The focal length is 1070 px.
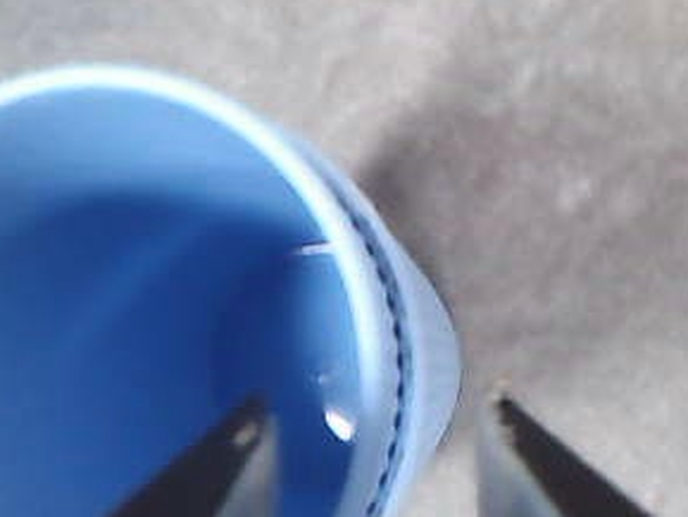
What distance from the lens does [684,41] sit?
0.799 ft

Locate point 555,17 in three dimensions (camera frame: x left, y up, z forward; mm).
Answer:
(-51, 57, 252)

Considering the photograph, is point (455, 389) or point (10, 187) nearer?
point (10, 187)

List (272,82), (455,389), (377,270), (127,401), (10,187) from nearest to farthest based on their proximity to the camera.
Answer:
(377,270), (10,187), (127,401), (455,389), (272,82)

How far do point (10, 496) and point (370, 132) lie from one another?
0.12 m

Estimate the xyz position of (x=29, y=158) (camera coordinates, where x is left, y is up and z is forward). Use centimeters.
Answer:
(4.7, 1.5, 16.2)

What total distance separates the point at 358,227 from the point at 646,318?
0.414ft

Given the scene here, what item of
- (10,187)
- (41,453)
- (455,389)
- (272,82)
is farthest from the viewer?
(272,82)

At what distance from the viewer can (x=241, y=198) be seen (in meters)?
0.20

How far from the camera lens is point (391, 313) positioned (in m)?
0.14

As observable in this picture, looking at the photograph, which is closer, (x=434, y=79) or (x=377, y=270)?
(x=377, y=270)

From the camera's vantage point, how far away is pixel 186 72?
278mm

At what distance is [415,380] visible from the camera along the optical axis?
144 mm

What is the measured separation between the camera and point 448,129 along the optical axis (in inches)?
10.12

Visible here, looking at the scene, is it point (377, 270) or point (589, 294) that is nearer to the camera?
point (377, 270)

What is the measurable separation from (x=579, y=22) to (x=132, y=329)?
0.12 meters

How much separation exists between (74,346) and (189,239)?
32 millimetres

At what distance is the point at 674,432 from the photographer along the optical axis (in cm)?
23.7

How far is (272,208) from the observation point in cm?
21.4

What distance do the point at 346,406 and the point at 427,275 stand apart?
0.04 meters

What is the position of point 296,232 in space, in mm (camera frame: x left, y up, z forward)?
(10, 6, 236)

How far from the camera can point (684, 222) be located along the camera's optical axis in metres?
0.24

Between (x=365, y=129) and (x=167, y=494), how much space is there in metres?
0.17
